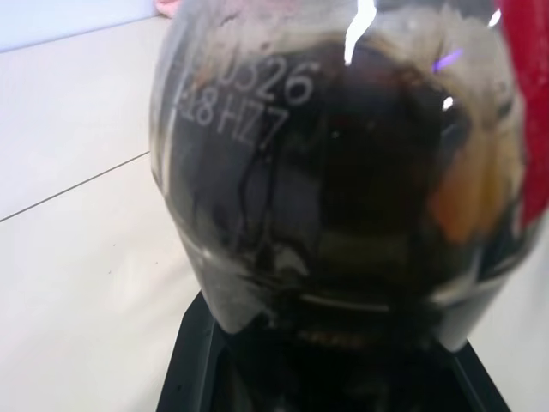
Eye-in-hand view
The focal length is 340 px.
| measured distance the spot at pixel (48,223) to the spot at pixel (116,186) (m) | 0.050 |
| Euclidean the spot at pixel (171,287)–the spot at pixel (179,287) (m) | 0.005 |
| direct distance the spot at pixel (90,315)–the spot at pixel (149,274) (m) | 0.035 |
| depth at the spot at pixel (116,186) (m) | 0.251 |
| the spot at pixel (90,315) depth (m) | 0.174 |
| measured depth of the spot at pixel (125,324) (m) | 0.170 |
